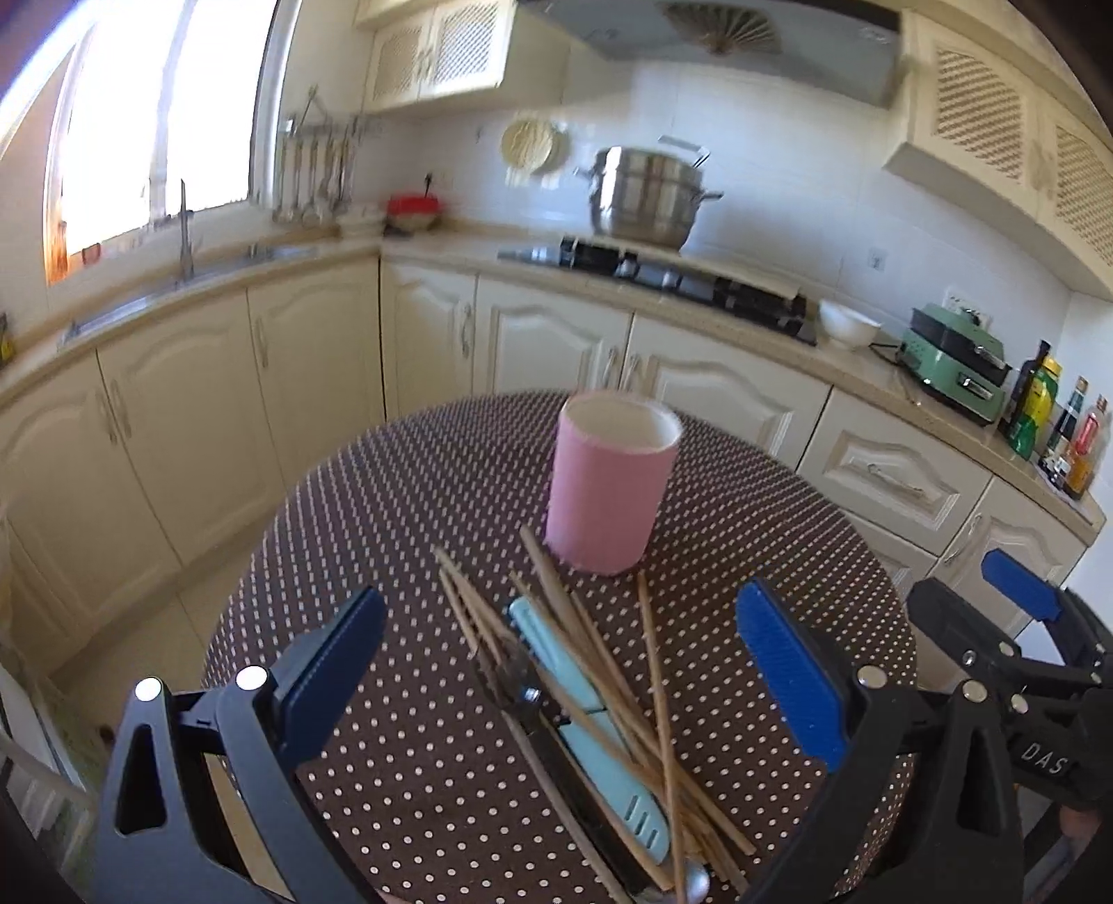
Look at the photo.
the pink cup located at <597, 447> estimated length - 140 mm.
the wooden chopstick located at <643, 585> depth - 311 mm.
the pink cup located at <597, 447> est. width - 81 mm.
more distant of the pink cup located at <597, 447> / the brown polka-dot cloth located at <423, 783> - The pink cup.
